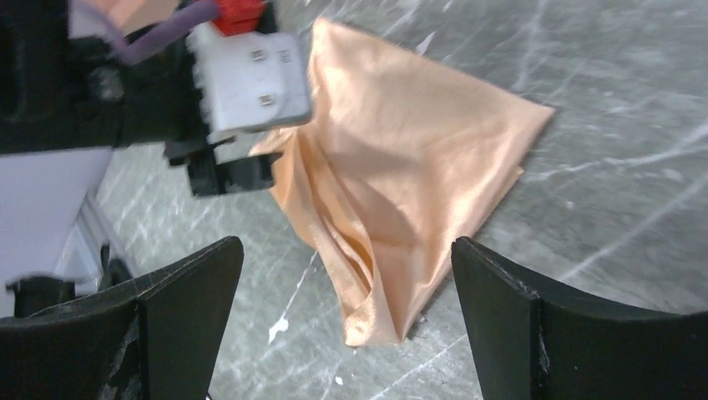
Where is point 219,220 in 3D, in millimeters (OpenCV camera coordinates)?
(-169, 27, 433)

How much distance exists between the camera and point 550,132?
0.808 feet

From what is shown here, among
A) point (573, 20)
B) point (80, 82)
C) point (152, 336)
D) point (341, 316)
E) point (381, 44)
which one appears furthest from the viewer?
point (381, 44)

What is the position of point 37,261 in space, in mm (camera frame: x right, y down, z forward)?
(-596, 116, 662)

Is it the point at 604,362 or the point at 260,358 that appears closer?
the point at 604,362

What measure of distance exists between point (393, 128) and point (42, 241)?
71.2 centimetres

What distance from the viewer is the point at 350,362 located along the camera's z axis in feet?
0.990

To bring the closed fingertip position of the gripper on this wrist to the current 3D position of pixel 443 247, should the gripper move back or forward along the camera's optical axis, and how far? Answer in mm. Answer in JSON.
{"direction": "forward", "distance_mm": 114}

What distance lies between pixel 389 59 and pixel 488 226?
0.177 m

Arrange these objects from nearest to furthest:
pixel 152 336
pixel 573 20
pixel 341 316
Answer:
1. pixel 152 336
2. pixel 573 20
3. pixel 341 316

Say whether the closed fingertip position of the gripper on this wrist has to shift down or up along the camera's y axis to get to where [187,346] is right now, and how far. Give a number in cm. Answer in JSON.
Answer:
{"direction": "down", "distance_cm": 2.3}

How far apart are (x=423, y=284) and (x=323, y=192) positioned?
0.392 ft

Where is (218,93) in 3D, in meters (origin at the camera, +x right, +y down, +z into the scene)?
(-0.062, -0.045, 0.156)

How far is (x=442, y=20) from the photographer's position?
1.013 ft

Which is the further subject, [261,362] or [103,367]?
[261,362]

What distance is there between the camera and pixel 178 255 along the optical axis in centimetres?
47.1

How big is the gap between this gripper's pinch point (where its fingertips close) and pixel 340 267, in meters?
0.135

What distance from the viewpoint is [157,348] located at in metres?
0.087

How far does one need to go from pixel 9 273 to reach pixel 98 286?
21.6 centimetres

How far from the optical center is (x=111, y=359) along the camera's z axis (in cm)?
7.1

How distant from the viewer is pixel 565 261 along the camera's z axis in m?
0.228

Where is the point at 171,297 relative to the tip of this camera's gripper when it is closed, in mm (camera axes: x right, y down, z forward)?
(-44, 7, -55)

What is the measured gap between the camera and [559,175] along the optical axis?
238 mm

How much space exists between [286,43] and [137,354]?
0.134m

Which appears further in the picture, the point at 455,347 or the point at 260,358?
the point at 260,358

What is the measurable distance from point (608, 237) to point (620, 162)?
0.154 feet

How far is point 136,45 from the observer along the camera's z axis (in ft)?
0.515
